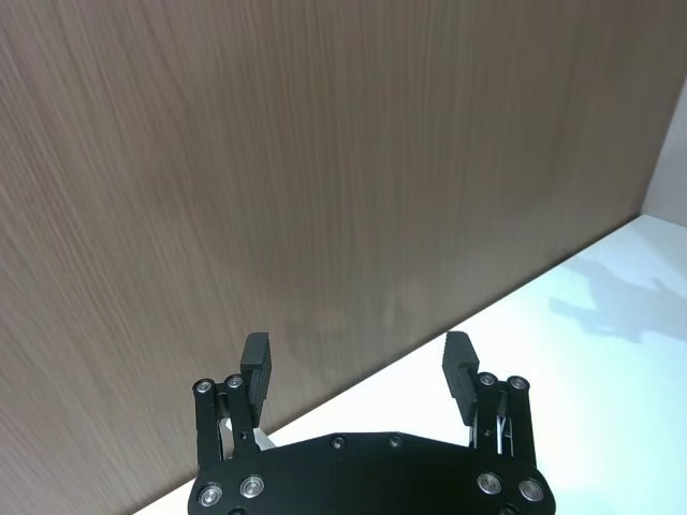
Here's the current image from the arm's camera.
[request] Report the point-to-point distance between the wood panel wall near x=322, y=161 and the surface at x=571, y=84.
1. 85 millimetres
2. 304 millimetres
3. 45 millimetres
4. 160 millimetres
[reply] 2
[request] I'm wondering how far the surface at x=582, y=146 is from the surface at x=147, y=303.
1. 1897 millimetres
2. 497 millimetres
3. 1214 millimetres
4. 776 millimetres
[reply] 2
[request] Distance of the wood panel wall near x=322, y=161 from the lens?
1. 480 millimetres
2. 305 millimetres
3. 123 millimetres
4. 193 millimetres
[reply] 2
